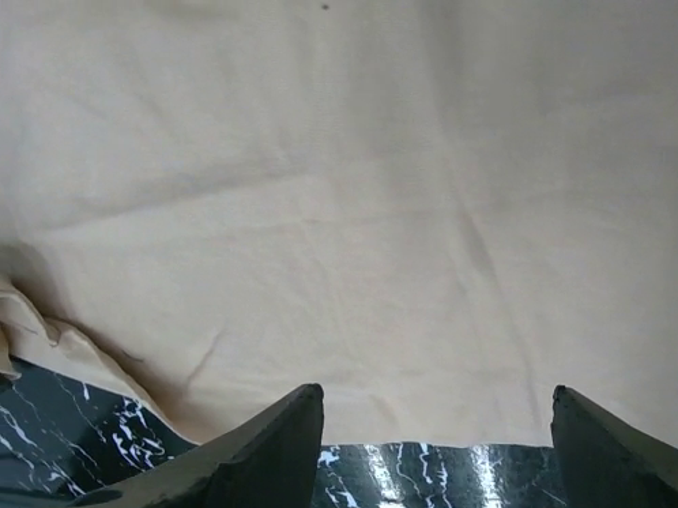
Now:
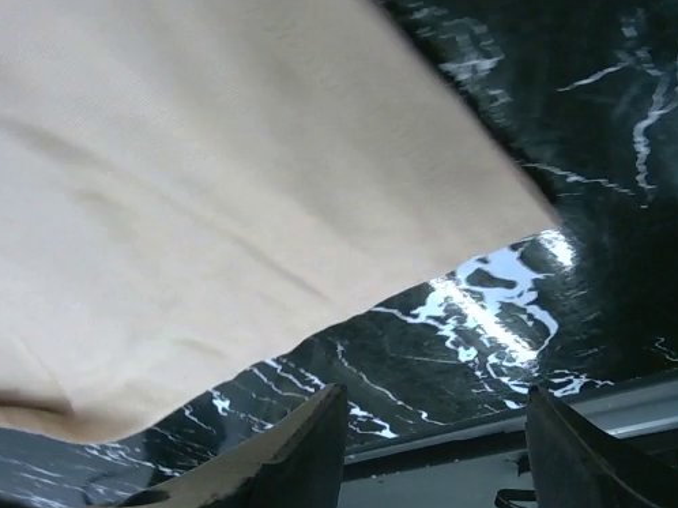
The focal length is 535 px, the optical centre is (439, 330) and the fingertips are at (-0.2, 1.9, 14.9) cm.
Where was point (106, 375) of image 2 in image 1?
[259, 390]
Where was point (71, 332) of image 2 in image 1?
[280, 349]
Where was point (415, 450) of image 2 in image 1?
out of view
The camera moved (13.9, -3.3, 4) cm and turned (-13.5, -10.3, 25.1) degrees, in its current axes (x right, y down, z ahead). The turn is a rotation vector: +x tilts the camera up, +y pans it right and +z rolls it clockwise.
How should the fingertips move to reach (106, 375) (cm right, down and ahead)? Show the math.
Same point in image 1: (259, 390)
Lens distortion: small
Corrected for the turn = (259, 390) rotated by (13.5, 10.3, -25.1) degrees = (373, 314)
Shift in x = 373 − 106 = 267 px
Pixels from centre = 373 − 439 = -66 px
Depth = (focal length × move right − pixels from centre × move ahead) ÷ shift = (535 × 13.9 − (-66) × 4) ÷ 267 = (7436.5 − (-264)) ÷ 267 = 7700.5 ÷ 267 = 28.8 cm
Right of the camera ≈ -18.1 cm
Down from the camera ≈ 2.5 cm
From the fingertips = (right, down, depth) − fingertips = (-18.1, 2.5, 28.8) − (-0.2, 1.9, 14.9) = (-17.9, 0.6, 13.9) cm
If I closed now, would that point be between the fingertips? no
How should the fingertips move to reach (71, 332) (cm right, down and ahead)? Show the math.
Same point in image 1: (280, 349)
Lens distortion: small
Corrected for the turn = (280, 349) rotated by (13.5, 10.3, -25.1) degrees = (373, 271)
Shift in x = 373 − 71 = 302 px
Pixels from centre = 373 − 439 = -66 px
Depth = (focal length × move right − pixels from centre × move ahead) ÷ shift = (535 × 13.9 − (-66) × 4) ÷ 302 = (7436.5 − (-264)) ÷ 302 = 7700.5 ÷ 302 = 25.5 cm
Right of the camera ≈ -17.8 cm
Down from the camera ≈ 0.1 cm
From the fingertips = (right, down, depth) − fingertips = (-17.8, 0.1, 25.5) − (-0.2, 1.9, 14.9) = (-17.6, -1.8, 10.6) cm
If I closed now, would that point be between the fingertips? no
